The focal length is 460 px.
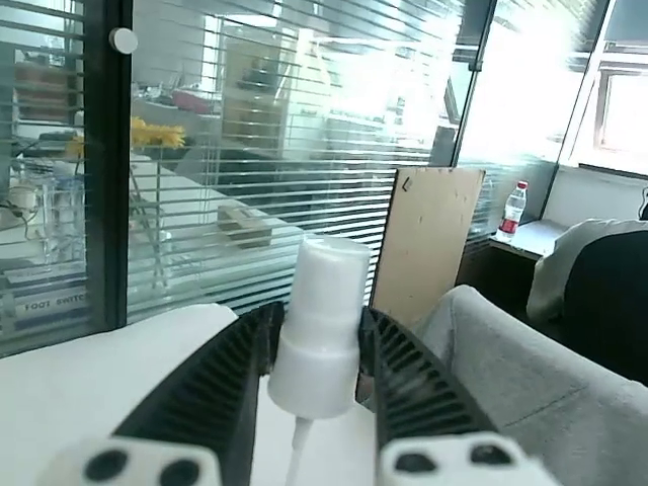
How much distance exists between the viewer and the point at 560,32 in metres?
1.723

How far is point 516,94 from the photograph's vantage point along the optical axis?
160.1cm

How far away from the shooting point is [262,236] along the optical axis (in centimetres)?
91.0

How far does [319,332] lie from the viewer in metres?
0.124

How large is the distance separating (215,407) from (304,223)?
904mm

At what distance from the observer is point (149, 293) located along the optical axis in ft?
2.475

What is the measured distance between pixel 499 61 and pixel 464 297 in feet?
3.710

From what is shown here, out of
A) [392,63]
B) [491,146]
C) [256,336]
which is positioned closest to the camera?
[256,336]

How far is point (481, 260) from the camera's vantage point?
1.832 metres

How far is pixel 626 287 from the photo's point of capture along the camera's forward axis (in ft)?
2.625

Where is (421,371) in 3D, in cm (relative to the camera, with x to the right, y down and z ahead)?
(2.0, 2.8, 10.1)

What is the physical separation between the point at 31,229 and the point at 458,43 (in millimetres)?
1088

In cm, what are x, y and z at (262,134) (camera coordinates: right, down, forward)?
(-12.6, -20.0, 83.6)

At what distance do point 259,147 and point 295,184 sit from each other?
12.5 cm

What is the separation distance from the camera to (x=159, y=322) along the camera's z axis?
28.46 inches

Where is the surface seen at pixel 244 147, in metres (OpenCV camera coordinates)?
(-0.155, -0.172, 0.815)

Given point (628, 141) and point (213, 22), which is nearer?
point (213, 22)

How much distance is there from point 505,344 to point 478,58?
41.64 inches

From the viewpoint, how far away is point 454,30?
119.0cm

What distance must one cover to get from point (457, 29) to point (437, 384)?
4.215ft

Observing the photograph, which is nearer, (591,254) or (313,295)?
(313,295)

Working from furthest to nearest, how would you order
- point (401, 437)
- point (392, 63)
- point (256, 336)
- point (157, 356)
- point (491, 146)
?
1. point (491, 146)
2. point (392, 63)
3. point (157, 356)
4. point (256, 336)
5. point (401, 437)

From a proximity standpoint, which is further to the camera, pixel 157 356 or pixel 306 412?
pixel 157 356
